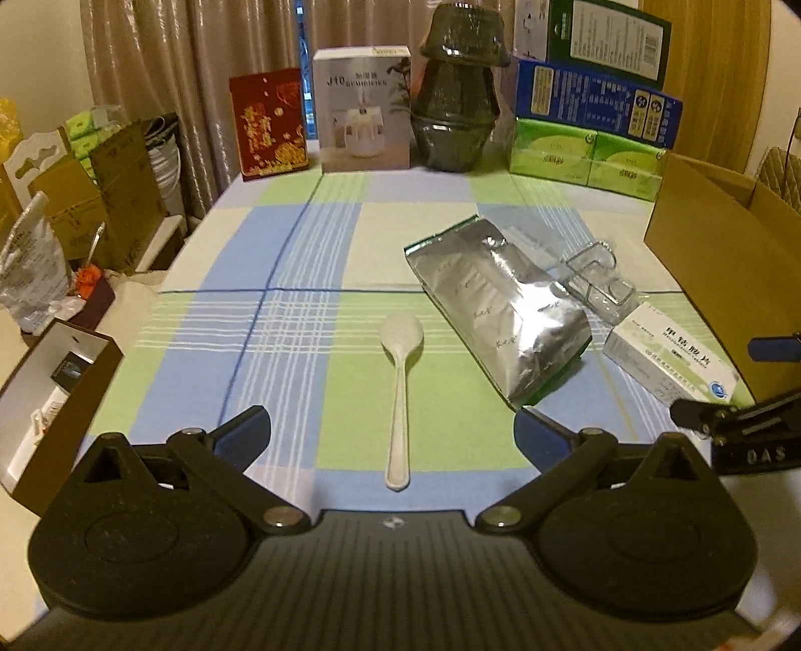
> How wide must the gripper open to fit around the foil pouch? Tell me briefly.
I'd put it at 8.1 cm.
> What's the distance to the spoon at (401,331) from the camera position? Tell me briefly.
It's 29.4 cm away.
> Estimate how far from the lens the cardboard box at (696,225) is. Tell me briefly.
It's about 29.5 cm away.
